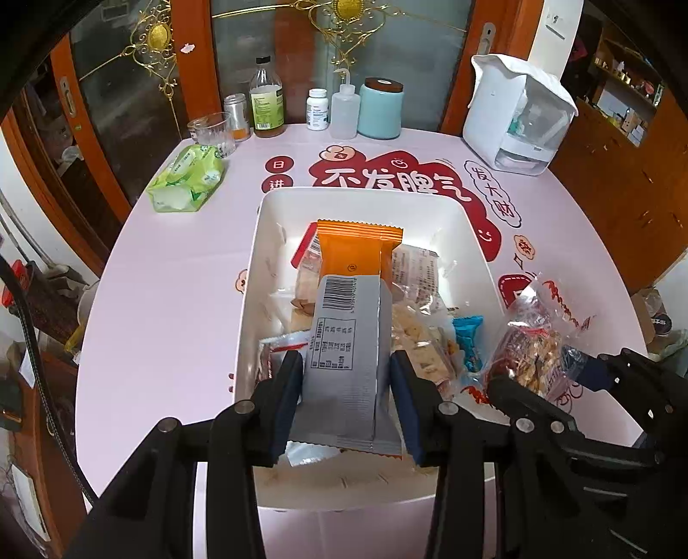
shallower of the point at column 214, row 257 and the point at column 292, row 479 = The point at column 292, row 479.
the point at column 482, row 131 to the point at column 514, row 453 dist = 686 mm.
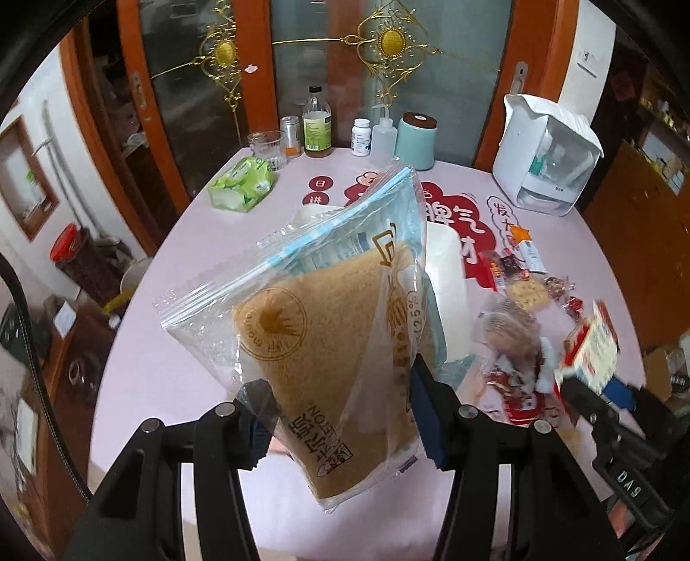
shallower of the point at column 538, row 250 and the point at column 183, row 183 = The point at column 538, row 250.
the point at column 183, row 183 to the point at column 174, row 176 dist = 52 mm.
